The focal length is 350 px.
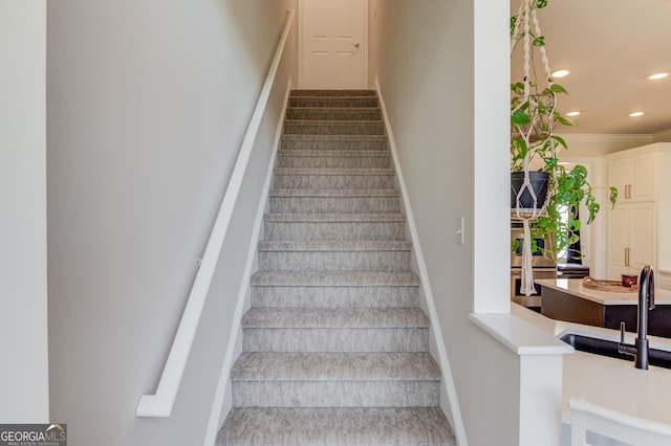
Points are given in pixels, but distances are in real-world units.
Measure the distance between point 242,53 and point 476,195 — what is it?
1.50 meters

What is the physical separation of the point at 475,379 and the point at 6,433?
1335 millimetres

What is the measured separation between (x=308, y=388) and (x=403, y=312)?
0.70 metres

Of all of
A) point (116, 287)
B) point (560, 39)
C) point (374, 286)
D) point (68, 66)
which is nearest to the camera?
point (68, 66)

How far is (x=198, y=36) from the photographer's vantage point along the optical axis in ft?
4.33

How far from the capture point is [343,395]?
171 cm

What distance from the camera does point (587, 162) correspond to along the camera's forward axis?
505 centimetres

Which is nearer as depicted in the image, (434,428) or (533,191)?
(533,191)

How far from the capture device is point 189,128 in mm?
1251

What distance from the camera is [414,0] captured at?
2277 millimetres

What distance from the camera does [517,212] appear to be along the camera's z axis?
126 centimetres

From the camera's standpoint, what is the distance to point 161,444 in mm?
1059

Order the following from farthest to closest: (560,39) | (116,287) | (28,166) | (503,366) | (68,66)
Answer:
(560,39), (503,366), (116,287), (68,66), (28,166)

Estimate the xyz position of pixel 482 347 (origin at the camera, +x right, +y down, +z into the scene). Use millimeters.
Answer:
(534, 450, 1253)

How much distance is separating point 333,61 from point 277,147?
2.63 meters

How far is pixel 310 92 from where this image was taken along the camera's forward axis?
4.36m

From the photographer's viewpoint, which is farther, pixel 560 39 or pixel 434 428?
pixel 560 39

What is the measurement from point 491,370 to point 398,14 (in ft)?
9.12

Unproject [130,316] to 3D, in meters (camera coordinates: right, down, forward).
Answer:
(-0.53, 0.24, 0.89)

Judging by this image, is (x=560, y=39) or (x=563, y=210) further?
(x=560, y=39)

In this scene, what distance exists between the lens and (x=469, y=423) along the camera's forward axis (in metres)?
1.38

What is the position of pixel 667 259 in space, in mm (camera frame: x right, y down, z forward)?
(3988, 435, 4152)

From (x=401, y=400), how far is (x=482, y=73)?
1521 millimetres
